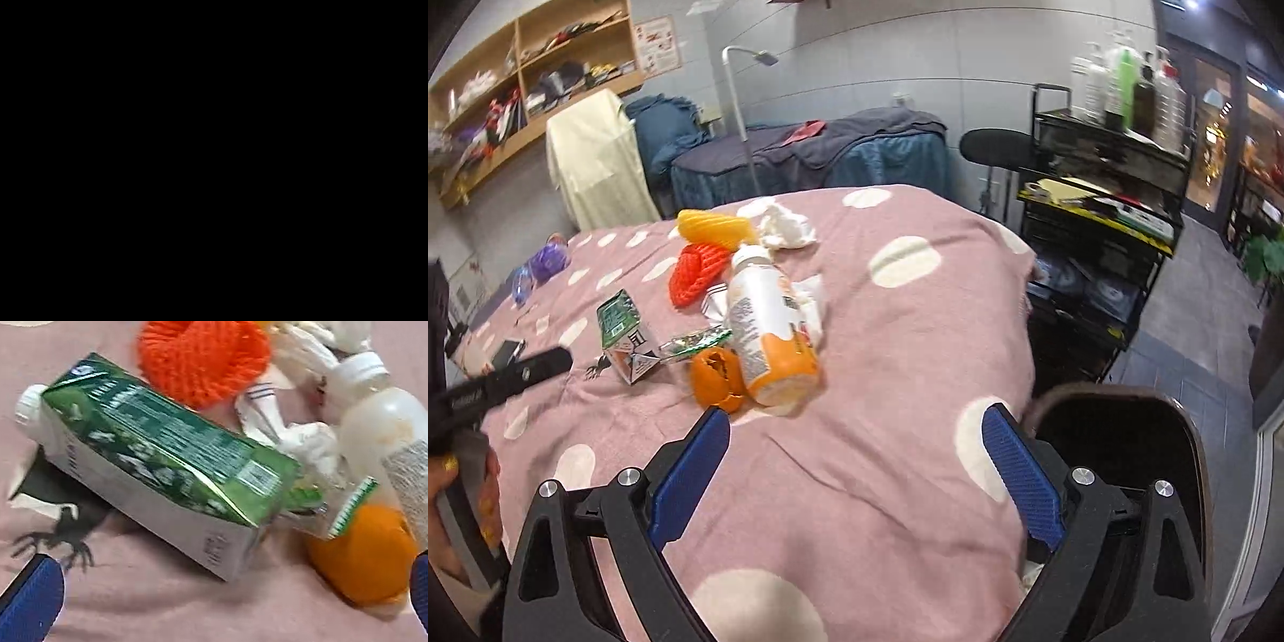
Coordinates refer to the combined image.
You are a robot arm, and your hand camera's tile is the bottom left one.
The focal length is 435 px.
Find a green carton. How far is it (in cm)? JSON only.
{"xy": [159, 454], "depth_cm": 17.1}
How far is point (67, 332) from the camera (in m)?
0.30
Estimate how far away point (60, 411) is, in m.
0.18
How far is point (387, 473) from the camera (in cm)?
24.3
